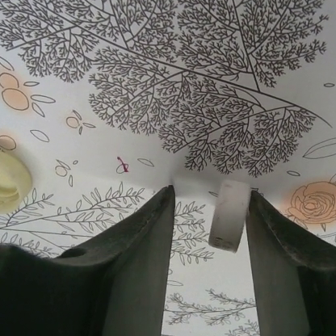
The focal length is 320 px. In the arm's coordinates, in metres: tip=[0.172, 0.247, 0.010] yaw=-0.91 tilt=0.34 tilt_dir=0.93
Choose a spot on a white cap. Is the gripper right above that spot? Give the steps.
White cap: at (228, 215)
Where the gripper would land: (210, 192)
Error right in the image ≈ 0.010 m
Error up in the image ≈ 0.003 m
Image right, in the arm's axes = (cos(yaw), sin(yaw)) = (cos(-0.91), sin(-0.91)) = (0.614, -0.790)
Image up, in the arm's axes = (-sin(yaw), cos(yaw)) = (0.790, 0.614)
Move = error right * image right + error up * image up = 0.010 * (0.614, -0.790) + 0.003 * (0.790, 0.614) = (0.009, -0.006) m
New position = tip + move = (0.172, 0.247) + (0.009, -0.006) = (0.181, 0.241) m
Length of the move = sqrt(0.009^2 + (-0.006)^2) = 0.011 m
Lined up (within 0.02 m)? 0.011 < 0.02, so yes
